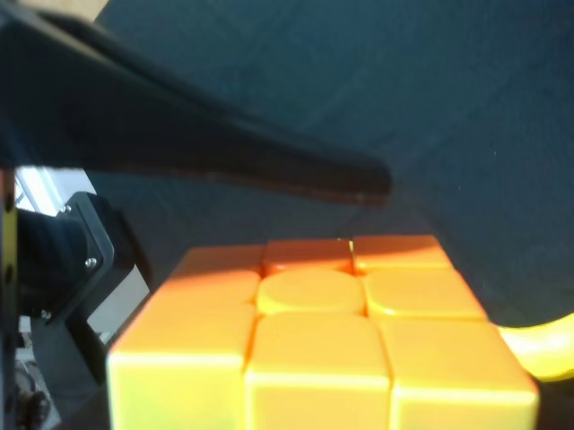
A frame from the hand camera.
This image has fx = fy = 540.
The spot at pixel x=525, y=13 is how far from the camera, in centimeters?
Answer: Somewhere near 36.6 centimeters.
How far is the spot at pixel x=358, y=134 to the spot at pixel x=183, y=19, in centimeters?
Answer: It comes to 22.5 centimeters.
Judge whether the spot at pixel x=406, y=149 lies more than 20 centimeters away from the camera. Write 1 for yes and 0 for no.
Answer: 1
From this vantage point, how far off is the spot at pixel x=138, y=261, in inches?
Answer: Approximately 18.5 inches.
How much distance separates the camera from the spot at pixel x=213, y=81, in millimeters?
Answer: Approximately 476 millimeters.
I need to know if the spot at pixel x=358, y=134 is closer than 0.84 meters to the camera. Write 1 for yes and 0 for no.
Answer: 1
